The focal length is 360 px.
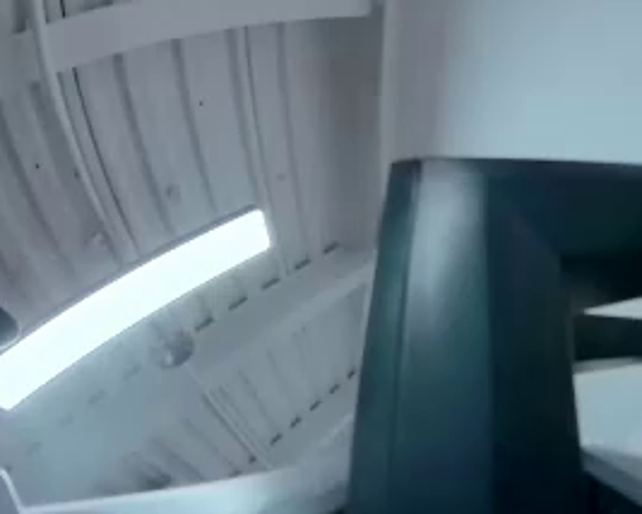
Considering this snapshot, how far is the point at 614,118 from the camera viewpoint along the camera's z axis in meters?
0.907

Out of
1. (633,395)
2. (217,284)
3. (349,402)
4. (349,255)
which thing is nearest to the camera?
(633,395)

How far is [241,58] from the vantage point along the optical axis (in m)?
1.570

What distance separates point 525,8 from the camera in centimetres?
100.9

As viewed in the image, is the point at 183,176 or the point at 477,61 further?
the point at 183,176

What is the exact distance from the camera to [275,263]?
2269 millimetres

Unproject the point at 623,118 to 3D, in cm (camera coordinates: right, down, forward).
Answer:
(94.2, -50.0, 87.7)

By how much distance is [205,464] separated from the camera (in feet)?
9.087

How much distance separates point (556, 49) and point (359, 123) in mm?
1052

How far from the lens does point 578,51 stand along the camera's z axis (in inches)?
36.14

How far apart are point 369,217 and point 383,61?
914mm

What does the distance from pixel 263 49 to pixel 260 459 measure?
9.646 ft

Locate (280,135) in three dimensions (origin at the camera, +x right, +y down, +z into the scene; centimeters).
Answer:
(-22.0, -59.1, 187.8)

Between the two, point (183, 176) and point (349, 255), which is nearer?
point (183, 176)

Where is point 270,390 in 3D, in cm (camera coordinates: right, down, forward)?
(-42.0, 99.0, 283.1)

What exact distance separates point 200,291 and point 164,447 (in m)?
1.214

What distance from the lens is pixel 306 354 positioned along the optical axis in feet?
9.549

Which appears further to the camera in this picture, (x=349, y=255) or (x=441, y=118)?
(x=349, y=255)

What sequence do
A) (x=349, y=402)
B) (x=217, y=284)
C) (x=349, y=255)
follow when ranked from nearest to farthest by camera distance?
(x=217, y=284)
(x=349, y=255)
(x=349, y=402)

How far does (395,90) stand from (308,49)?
455 millimetres

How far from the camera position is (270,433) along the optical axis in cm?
308.5

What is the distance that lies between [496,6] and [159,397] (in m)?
2.376

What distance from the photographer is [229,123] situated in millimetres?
1709
